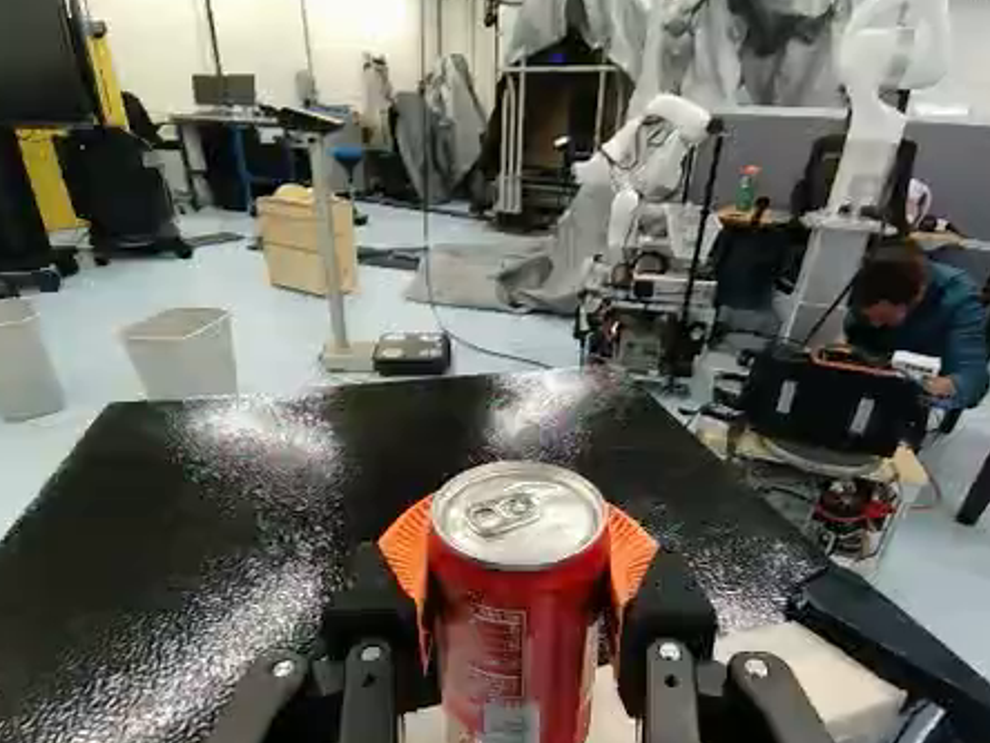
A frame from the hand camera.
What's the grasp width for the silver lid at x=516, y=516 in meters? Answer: 0.054 meters.
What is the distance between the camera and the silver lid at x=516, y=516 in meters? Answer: 0.166 meters.
